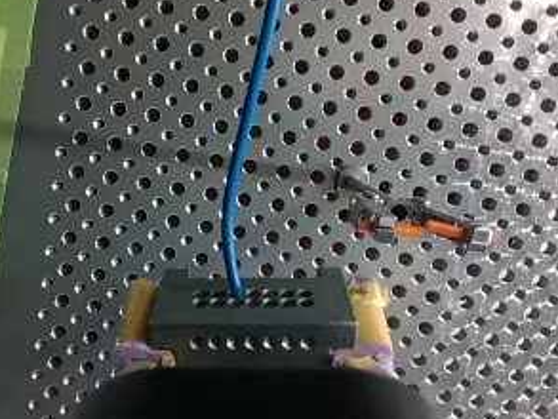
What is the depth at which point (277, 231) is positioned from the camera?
339 mm

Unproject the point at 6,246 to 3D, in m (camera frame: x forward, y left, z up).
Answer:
(0.338, 0.164, -0.022)

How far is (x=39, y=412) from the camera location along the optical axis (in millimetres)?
353

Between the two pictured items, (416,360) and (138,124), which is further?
(416,360)

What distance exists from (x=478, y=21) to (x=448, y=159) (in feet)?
0.250

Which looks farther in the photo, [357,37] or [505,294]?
[505,294]

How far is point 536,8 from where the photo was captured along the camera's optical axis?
0.325m

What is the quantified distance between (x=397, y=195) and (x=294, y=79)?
0.090 metres

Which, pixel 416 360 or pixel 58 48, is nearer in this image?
pixel 58 48

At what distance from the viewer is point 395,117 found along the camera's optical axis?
342mm

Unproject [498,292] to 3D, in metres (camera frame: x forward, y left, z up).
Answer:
(0.348, -0.130, -0.049)

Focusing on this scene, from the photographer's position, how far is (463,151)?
33.6 cm

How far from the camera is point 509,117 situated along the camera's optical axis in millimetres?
333

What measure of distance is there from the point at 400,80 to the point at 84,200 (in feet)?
0.646

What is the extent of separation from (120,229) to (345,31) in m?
0.175

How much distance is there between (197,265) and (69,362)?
0.101m

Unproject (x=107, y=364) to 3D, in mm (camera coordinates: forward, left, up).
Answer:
(350, 106, -96)

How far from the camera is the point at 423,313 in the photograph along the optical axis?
34.9cm

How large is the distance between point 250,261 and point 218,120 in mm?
85

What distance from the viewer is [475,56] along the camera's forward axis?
0.327m

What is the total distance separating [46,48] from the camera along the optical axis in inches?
12.65
